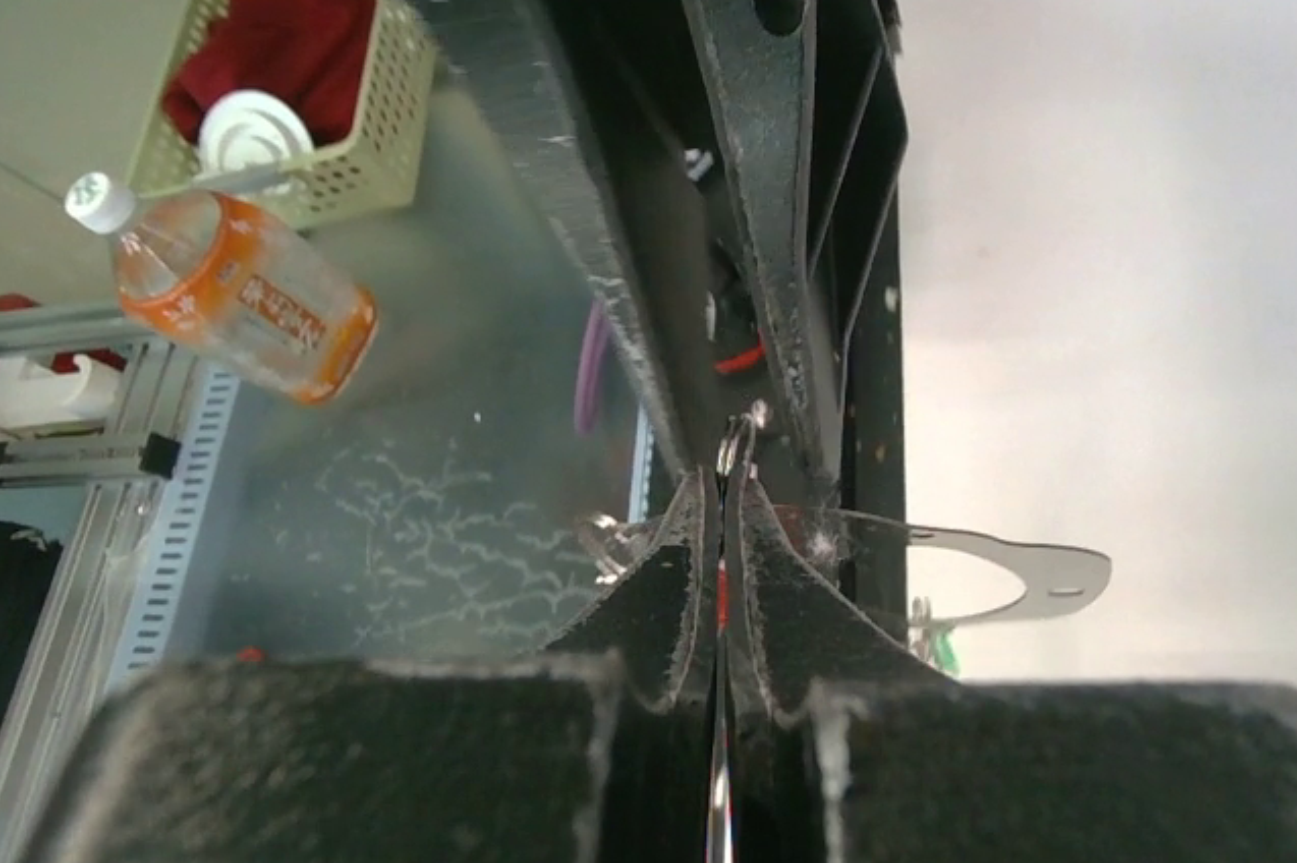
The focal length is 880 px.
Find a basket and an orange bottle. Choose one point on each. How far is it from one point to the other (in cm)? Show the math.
Basket: pixel (355, 178), depth ≈ 65.8 cm
Orange bottle: pixel (224, 279), depth ≈ 52.1 cm
Offset across the image ≈ 9.6 cm
Depth offset = 65.8 − 52.1 = 13.7 cm
Straight-line distance = √(offset across the image² + depth offset²) = √(9.6² + 13.7²) = 16.7 cm
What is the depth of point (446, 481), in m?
0.58
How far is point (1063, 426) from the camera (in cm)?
48.8
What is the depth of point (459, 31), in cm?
12.8
